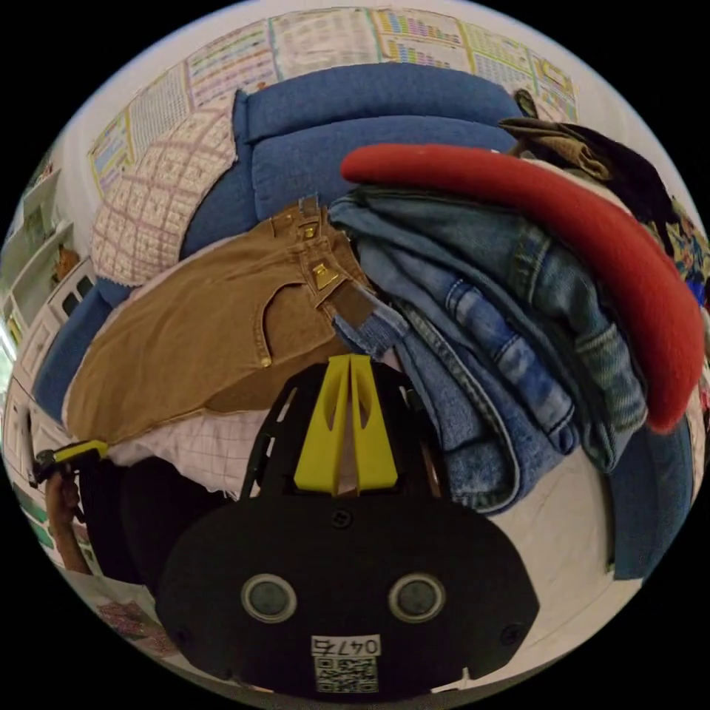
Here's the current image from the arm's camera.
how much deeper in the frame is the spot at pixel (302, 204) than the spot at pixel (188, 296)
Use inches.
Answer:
6.4 inches.
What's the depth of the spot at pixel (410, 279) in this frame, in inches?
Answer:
12.1 inches.
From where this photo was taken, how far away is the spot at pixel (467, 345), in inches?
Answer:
9.6 inches.
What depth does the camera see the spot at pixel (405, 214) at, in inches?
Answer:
10.9 inches.
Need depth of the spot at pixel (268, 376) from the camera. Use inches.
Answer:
14.3 inches.
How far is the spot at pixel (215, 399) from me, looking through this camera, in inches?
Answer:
13.8 inches.
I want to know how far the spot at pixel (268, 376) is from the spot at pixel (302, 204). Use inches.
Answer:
34.3 inches.
